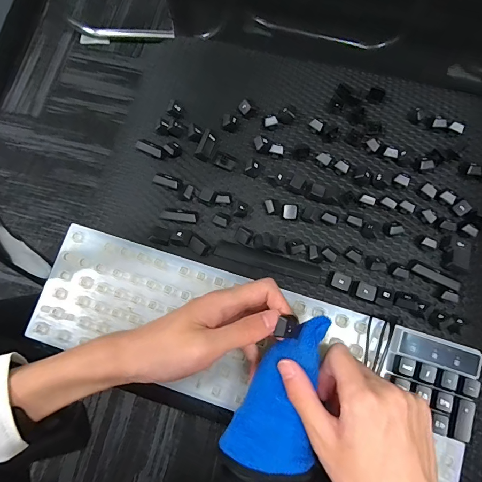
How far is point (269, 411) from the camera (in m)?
0.265
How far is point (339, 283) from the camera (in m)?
0.350
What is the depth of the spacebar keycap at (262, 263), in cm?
36.7
